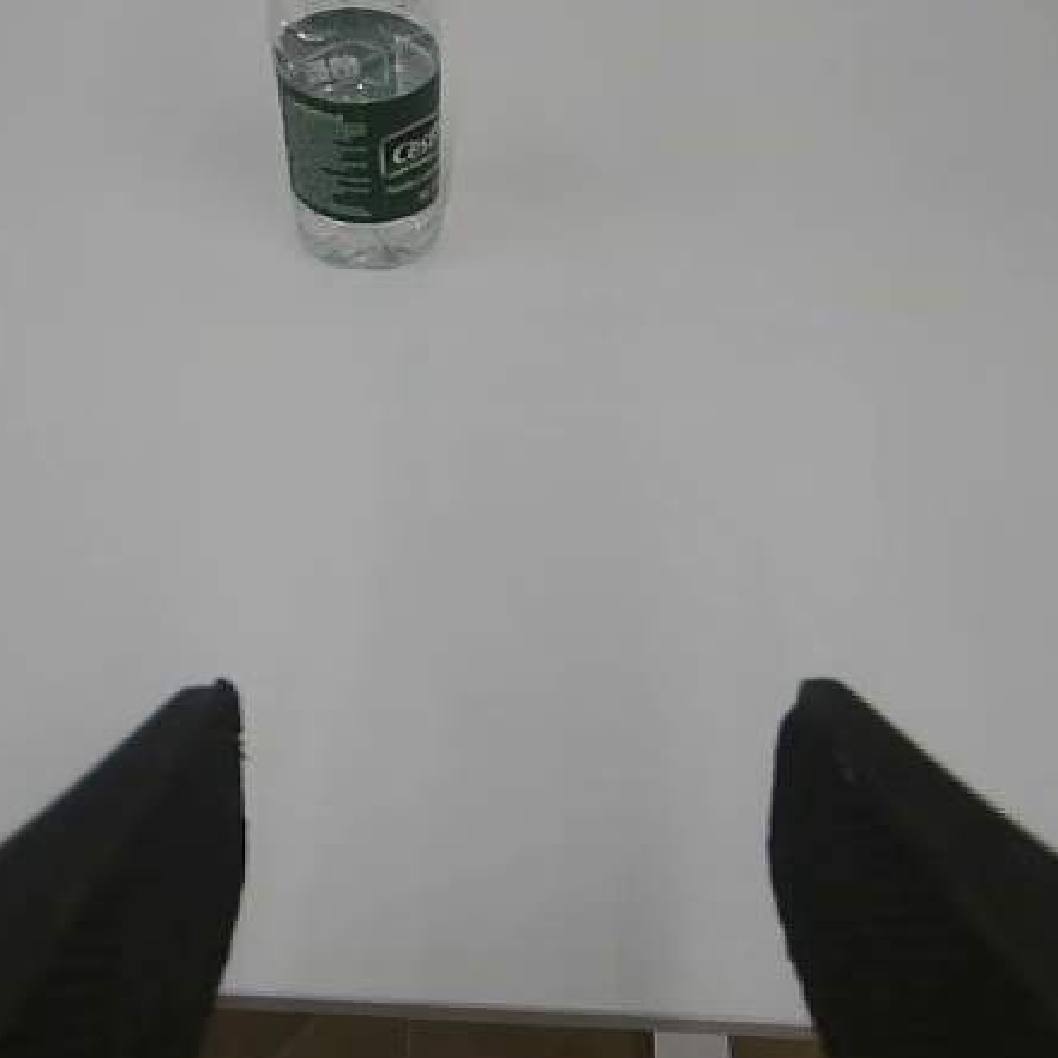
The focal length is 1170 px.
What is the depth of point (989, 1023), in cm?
7.5
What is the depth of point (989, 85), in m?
0.570
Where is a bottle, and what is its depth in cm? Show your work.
Pixel: (353, 3)
Endpoints: (282, 106), (440, 101)
Apparent span = √((440 − 282)² + (106 − 101)²) = 158 px
Real span ≈ 5.7 cm
Depth = focal length × real span / apparent span = 1170 × 5.7 / 158 = 42.2 cm
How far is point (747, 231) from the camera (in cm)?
50.0
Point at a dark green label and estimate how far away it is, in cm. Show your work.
Pixel: (365, 159)
Endpoints: (288, 152), (439, 147)
Apparent span = √((439 − 288)² + (152 − 147)²) = 151 px
Real span ≈ 5.6 cm
Depth = focal length × real span / apparent span = 1170 × 5.6 / 151 = 43.4 cm
